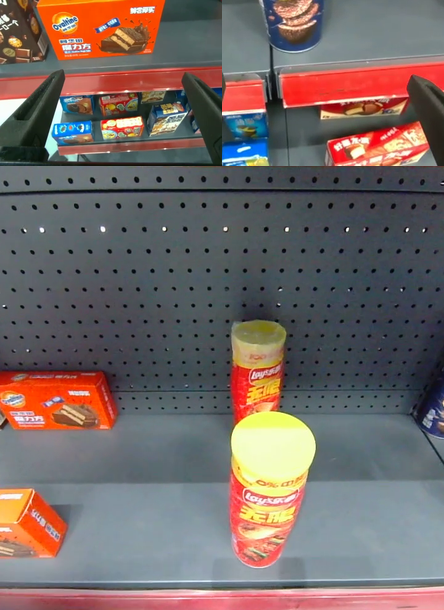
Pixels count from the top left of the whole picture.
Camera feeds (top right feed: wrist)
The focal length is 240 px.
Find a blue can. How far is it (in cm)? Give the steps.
Location: (290, 1)
Endpoints: (261, 5), (323, 5)
Apparent size = 323 - 261 = 62 px
True size ≈ 6.3 cm
Distance from the camera = focal length × true size / apparent size = 240 × 6.3 / 62 = 24.4 cm
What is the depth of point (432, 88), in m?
0.11
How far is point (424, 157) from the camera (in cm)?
57.7
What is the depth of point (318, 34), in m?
0.27
